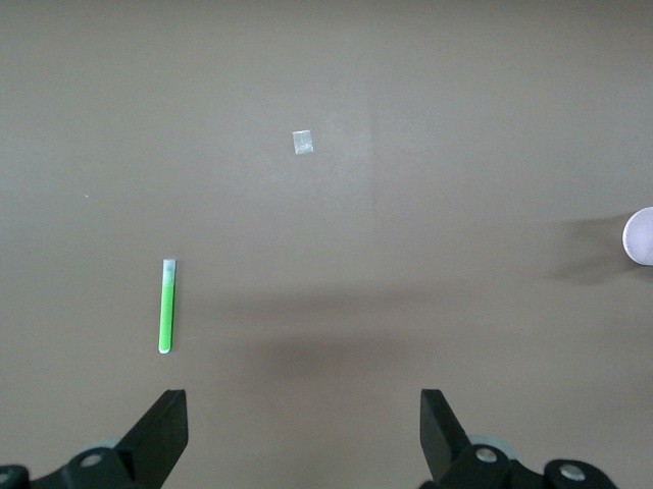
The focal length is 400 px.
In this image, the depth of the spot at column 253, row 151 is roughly 53 cm.
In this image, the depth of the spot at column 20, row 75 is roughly 51 cm.
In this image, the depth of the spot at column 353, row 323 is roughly 56 cm.
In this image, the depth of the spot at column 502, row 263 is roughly 55 cm.
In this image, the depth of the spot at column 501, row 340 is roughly 56 cm.
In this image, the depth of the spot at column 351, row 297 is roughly 55 cm.
